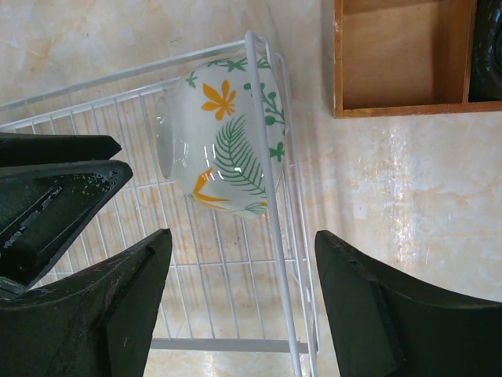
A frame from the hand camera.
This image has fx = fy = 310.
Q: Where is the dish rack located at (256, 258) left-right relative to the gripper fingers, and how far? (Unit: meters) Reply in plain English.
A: Roughly 0.010 m to the right.
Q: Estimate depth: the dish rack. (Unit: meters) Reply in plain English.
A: It's roughly 0.334 m from the lens.
